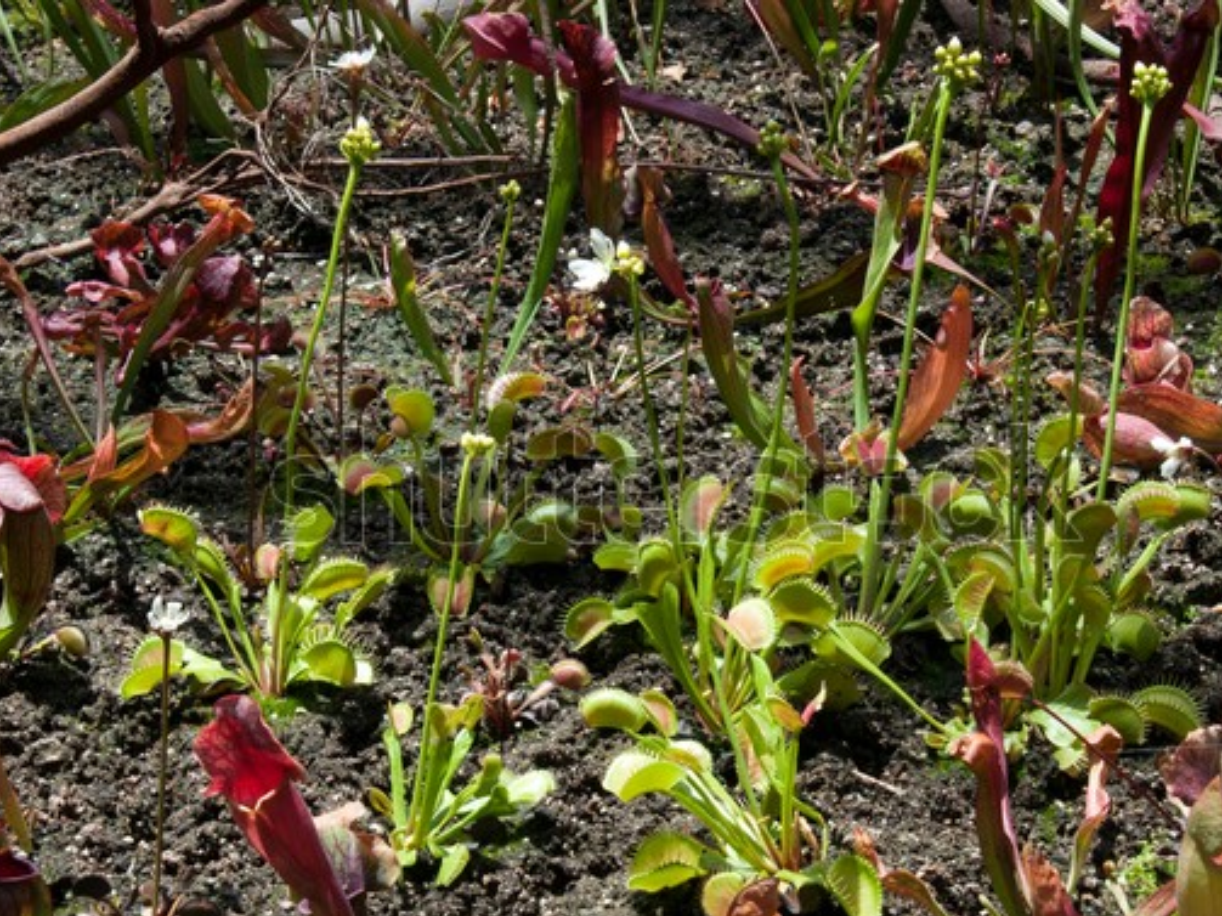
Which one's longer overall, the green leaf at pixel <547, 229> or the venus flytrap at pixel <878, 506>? venus flytrap
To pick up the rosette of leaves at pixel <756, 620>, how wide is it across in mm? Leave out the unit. 98
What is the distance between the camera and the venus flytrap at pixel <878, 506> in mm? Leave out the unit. 929
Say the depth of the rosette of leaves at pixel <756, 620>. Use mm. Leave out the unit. 893
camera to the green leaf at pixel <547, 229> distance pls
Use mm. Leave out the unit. 988
